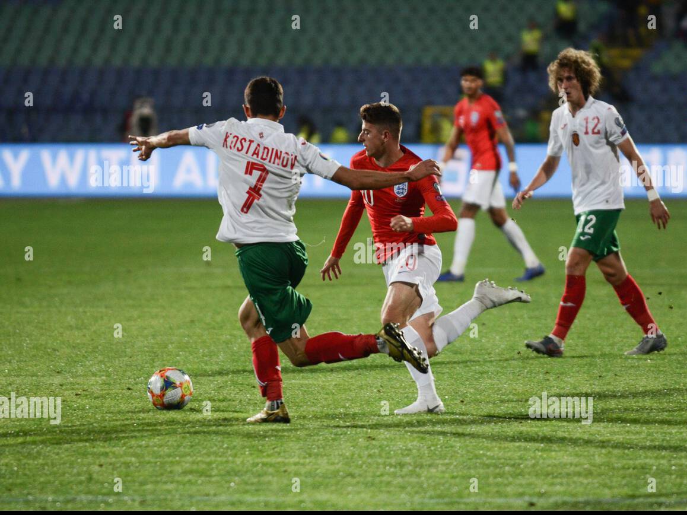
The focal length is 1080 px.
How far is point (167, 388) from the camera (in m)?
6.074
